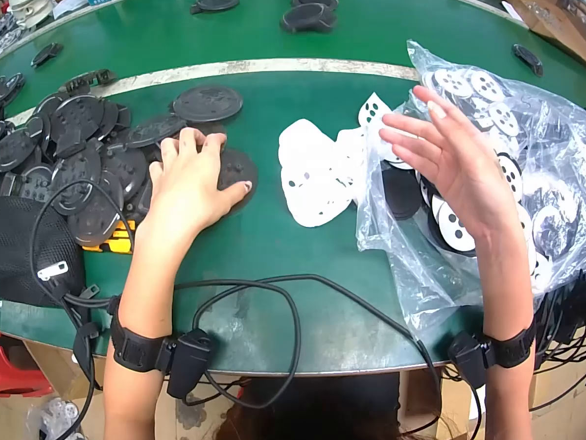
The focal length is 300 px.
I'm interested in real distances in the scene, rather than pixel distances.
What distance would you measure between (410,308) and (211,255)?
216mm

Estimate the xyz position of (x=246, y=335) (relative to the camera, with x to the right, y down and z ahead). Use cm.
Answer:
(-4.4, 11.5, 28.0)

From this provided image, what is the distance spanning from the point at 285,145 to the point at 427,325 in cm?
25.7

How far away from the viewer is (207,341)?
23.9 cm

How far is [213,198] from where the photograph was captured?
0.836 ft

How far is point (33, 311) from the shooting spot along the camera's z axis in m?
0.27

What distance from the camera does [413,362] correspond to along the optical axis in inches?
10.84

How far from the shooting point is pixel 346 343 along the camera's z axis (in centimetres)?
28.1

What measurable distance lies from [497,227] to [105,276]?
40.0 cm

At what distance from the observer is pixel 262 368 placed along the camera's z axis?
0.27 metres

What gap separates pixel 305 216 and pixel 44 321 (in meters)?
0.35

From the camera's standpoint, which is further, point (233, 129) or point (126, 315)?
point (233, 129)

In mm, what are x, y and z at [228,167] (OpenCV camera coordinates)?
(-73, -60, 338)

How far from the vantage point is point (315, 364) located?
271 millimetres

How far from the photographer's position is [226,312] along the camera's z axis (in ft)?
0.94

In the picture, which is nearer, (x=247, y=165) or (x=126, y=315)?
(x=126, y=315)

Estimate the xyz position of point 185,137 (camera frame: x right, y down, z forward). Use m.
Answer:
(-0.106, -0.085, 0.283)

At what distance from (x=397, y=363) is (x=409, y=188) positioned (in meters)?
0.20

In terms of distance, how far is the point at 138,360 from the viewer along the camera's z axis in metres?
0.21

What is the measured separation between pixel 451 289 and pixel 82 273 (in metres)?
0.43
